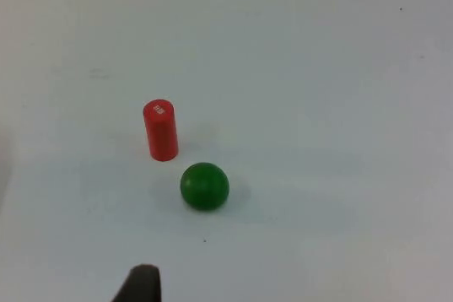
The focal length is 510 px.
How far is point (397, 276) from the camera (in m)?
0.415
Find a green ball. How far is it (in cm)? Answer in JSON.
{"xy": [204, 186], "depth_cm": 44.4}
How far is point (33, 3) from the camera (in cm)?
70.7
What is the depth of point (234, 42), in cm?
62.6
